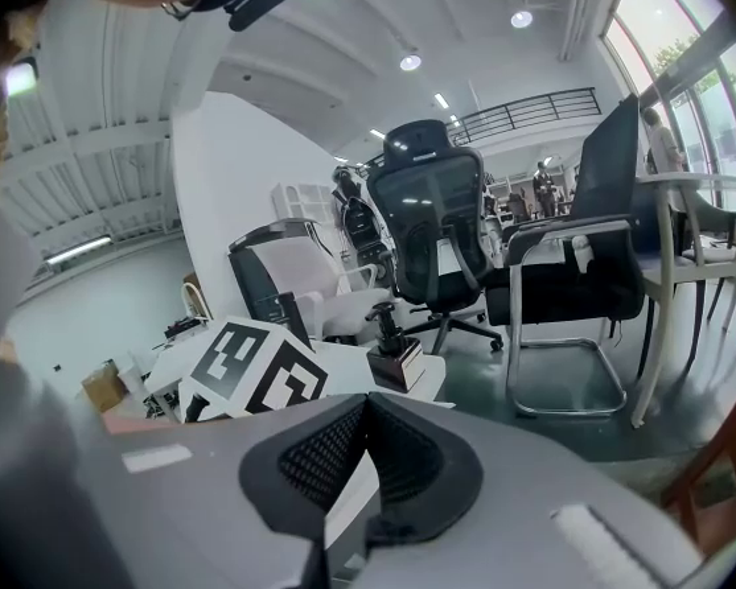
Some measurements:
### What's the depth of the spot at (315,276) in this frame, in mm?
1183 mm.

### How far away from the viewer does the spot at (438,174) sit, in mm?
713 mm.

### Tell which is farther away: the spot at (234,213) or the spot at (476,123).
The spot at (476,123).

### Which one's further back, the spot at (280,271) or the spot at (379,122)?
The spot at (379,122).

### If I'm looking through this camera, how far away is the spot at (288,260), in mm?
1073 mm.

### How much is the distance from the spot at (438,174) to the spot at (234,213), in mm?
2255 mm.

